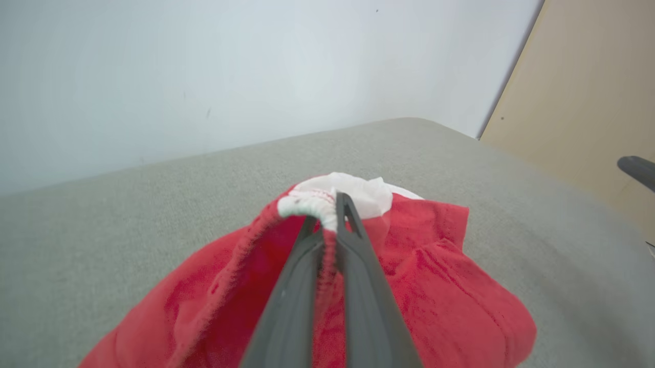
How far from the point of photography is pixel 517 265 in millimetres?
255

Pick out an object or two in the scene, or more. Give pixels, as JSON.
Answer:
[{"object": "hem", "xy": [312, 207]}, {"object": "beige panel", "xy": [589, 101]}]

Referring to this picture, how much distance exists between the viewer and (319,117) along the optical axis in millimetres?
595

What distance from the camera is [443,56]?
0.74 meters

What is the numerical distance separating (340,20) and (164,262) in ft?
1.78

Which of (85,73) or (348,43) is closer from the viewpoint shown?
(85,73)

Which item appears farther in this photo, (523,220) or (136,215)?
(523,220)

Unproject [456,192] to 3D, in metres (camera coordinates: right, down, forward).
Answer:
(0.183, -0.004, 0.354)

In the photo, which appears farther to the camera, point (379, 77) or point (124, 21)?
point (379, 77)

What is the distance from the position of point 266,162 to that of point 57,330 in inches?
10.31

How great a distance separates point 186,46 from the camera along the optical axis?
1.242 ft

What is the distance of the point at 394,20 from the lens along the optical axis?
0.58 metres

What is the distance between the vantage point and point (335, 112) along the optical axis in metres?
0.61

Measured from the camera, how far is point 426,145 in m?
0.51

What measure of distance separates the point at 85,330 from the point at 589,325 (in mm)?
391

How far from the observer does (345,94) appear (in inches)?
23.88

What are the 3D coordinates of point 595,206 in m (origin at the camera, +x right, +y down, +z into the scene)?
(0.425, 0.018, 0.375)

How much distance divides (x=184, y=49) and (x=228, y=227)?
0.33m
